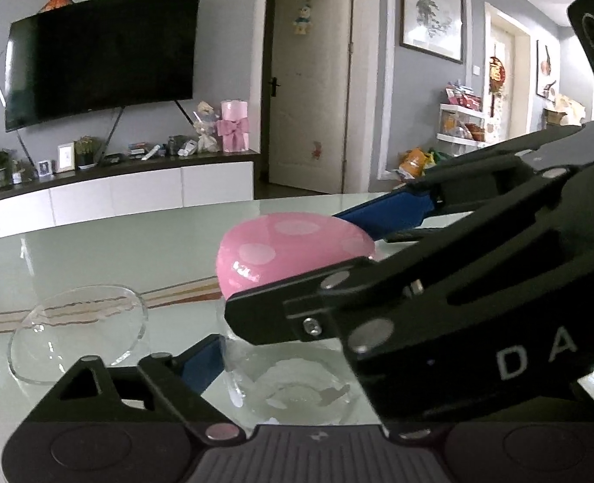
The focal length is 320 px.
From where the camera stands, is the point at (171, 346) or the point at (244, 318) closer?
point at (244, 318)
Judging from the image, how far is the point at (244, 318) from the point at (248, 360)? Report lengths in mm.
23
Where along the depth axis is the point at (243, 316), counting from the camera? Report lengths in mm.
107
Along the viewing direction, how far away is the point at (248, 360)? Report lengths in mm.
119
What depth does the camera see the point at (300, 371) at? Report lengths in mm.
118
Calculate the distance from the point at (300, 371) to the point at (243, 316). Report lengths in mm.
33
